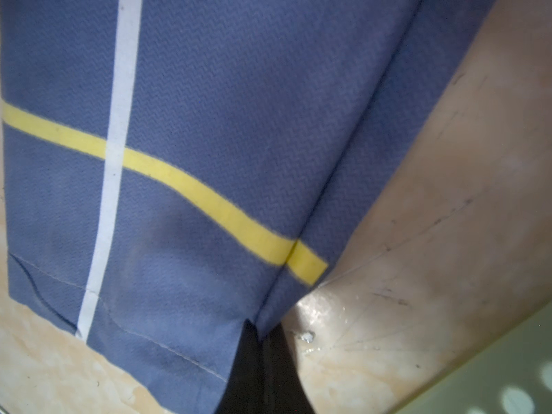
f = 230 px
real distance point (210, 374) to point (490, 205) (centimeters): 13.8
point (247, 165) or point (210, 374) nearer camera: point (247, 165)
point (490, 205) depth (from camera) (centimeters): 9.2
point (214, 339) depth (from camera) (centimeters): 10.5
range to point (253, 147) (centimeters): 8.1
